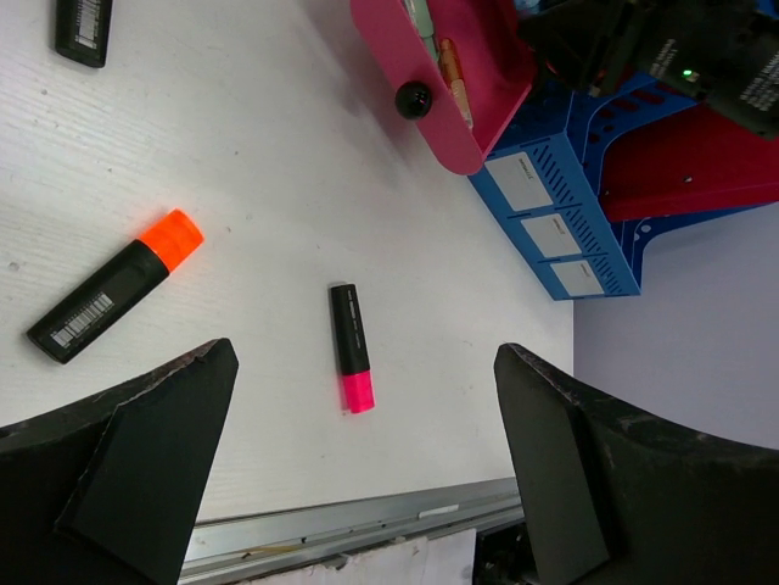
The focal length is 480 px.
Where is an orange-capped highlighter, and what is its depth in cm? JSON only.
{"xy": [134, 273], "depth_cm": 26.2}
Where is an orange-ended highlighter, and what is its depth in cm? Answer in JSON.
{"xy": [450, 61], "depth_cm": 42.3}
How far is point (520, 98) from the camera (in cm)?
46.8
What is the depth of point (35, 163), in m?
0.243
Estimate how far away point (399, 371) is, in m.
0.455
